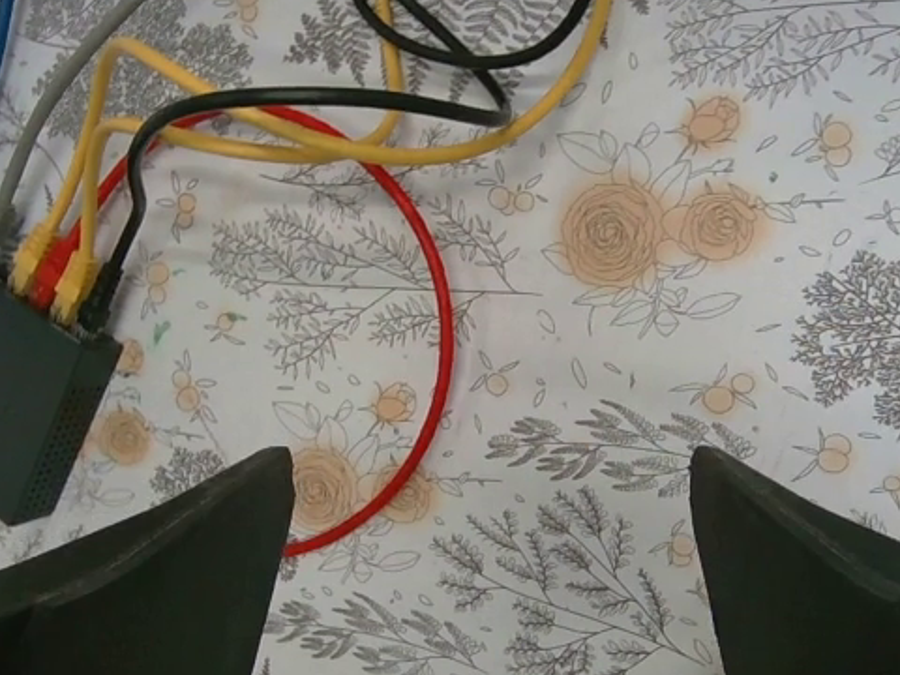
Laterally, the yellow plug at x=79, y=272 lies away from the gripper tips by 19.1 centimeters to the left.
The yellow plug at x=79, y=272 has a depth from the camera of 33.7 centimeters.
